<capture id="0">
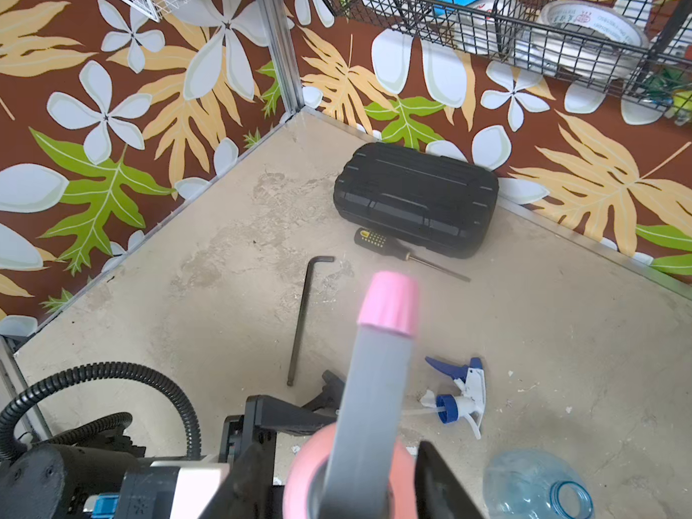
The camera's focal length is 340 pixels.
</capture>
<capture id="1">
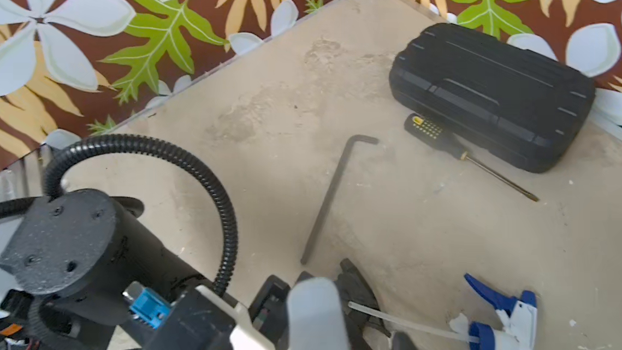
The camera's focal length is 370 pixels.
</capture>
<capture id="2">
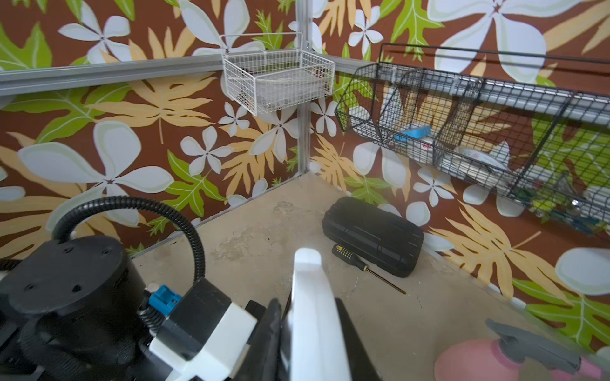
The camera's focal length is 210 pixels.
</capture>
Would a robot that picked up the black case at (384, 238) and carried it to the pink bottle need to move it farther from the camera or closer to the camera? closer
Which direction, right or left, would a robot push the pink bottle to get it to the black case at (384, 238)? left
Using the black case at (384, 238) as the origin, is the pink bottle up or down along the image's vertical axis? down
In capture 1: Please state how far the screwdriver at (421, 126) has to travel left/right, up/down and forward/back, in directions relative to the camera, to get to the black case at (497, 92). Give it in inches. right: 3.4, up: 1.5, back: 1.8
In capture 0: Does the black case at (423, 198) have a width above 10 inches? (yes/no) No
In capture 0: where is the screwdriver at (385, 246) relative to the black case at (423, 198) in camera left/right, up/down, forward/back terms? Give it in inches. left: 2.1, down: 2.6, forward: 1.0
